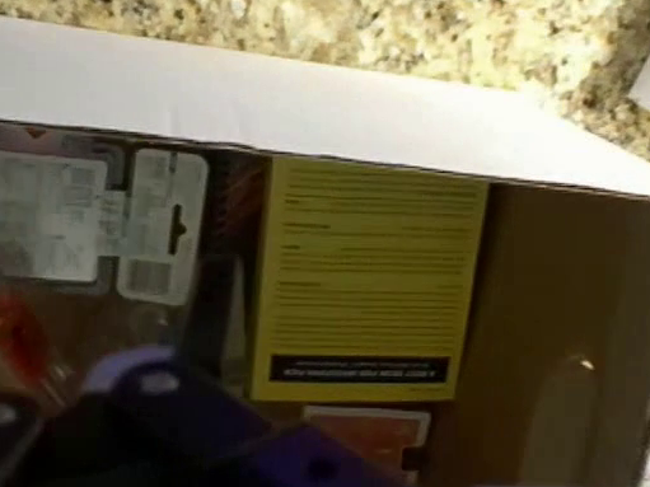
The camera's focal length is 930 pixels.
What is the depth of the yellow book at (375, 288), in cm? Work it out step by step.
Real size ≈ 13.5 cm
Edges: (259, 276), (470, 299)
Apparent size = √((470 − 259)² + (299 − 276)²) = 212 px
Depth = focal length × real size / apparent size = 930 × 13.5 / 212 = 59.2 cm
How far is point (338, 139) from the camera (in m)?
0.363
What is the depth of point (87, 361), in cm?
57.4
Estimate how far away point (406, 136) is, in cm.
39.2
